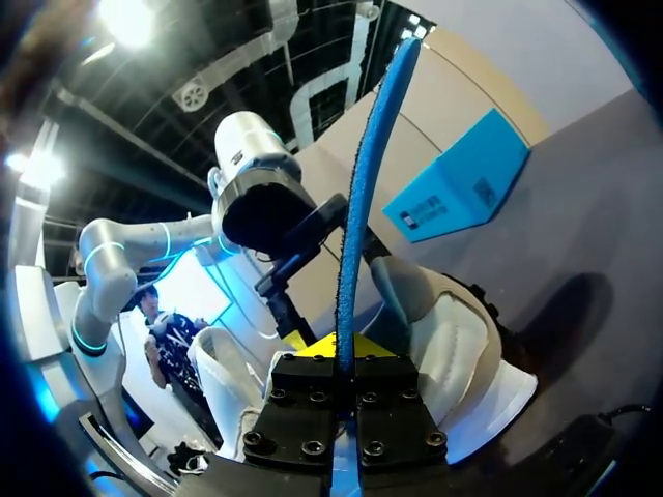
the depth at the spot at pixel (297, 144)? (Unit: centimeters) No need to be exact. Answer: 564cm
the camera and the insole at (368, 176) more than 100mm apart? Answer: no
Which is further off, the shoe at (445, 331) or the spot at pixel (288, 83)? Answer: the spot at pixel (288, 83)
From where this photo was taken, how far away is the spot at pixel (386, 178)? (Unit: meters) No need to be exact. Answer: 1.91m
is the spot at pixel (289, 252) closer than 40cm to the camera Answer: yes
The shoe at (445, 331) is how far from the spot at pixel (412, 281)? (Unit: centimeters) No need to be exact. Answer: 3cm
